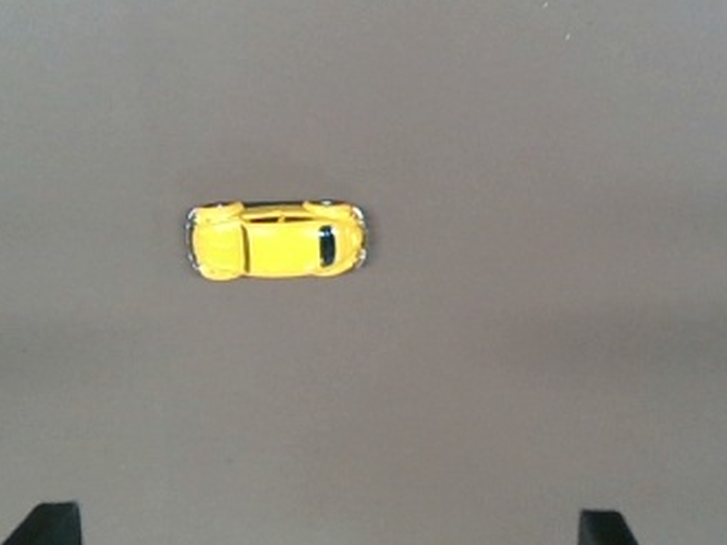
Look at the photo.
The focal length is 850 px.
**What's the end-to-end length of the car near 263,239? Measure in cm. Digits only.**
11

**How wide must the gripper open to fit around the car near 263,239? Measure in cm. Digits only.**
5

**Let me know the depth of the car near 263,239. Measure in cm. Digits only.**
51

